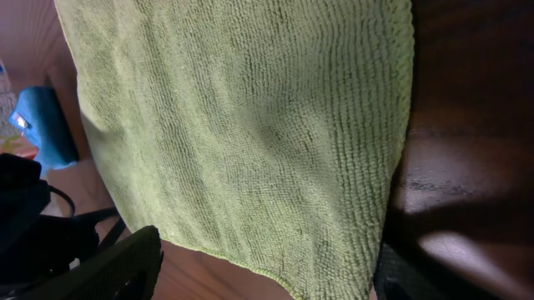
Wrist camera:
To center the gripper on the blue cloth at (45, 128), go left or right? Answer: left
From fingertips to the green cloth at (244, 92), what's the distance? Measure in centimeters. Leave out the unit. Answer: 6.1
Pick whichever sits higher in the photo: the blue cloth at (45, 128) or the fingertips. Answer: The blue cloth at (45, 128)
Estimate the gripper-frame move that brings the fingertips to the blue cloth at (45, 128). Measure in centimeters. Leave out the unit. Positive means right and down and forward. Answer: (-30.7, 5.8, 27.7)
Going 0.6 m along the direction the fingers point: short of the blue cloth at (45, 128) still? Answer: No
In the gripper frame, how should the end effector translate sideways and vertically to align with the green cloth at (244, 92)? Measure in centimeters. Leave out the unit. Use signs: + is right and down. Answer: (-0.9, -4.6)
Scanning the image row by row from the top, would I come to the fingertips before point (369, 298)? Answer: Yes
